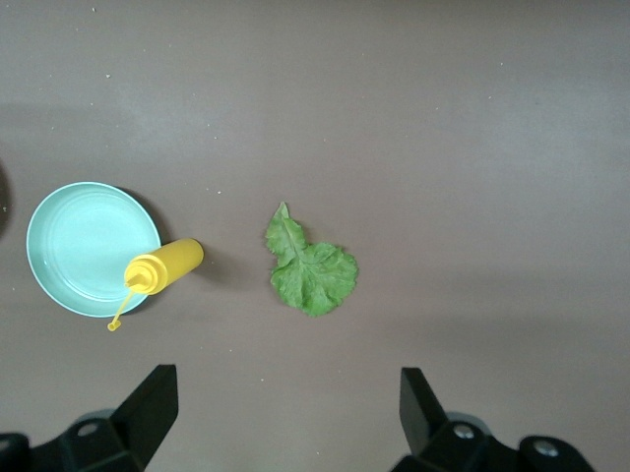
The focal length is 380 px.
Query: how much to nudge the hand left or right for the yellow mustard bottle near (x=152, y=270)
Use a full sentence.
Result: The left-right offset of the yellow mustard bottle near (x=152, y=270) with respect to the end effector is 16.8 cm left.
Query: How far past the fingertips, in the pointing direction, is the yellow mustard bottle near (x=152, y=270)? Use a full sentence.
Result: Ignoring sideways offset, the yellow mustard bottle near (x=152, y=270) is ahead of the fingertips along the tool axis by 25.6 cm.
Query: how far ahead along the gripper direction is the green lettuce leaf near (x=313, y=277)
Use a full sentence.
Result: The approach-axis offset between the TCP and the green lettuce leaf near (x=313, y=277) is 38.8 cm.
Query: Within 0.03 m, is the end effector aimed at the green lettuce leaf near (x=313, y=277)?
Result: nope
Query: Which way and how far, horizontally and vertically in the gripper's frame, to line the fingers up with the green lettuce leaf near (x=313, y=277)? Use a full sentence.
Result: The sideways and vertical offset from the gripper's axis to the green lettuce leaf near (x=313, y=277) is 0.9 cm right and 4.4 cm down.
